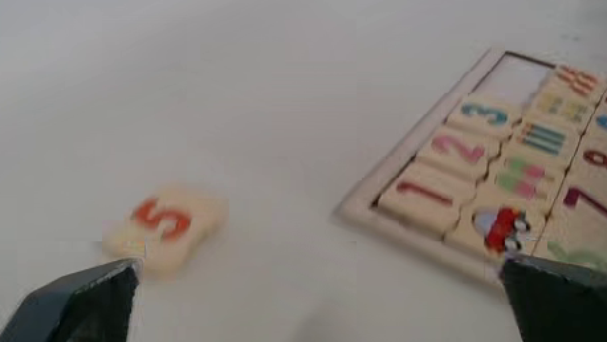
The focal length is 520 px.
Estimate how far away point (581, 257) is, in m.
0.176
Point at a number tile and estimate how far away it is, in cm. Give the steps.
Position in the image: (481, 114)
Edge pixels: (456, 108), (515, 123)
Apparent size = √((515 − 456)² + (123 − 108)²) = 61 px
Physical size ≈ 2.7 cm
Depth = focal length × physical size ÷ apparent size = 520 × 2.7 ÷ 61 = 23.0 cm
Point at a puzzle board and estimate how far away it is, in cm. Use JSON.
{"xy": [544, 159], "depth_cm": 22.0}
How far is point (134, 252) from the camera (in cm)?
16.5
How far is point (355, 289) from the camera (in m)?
0.162
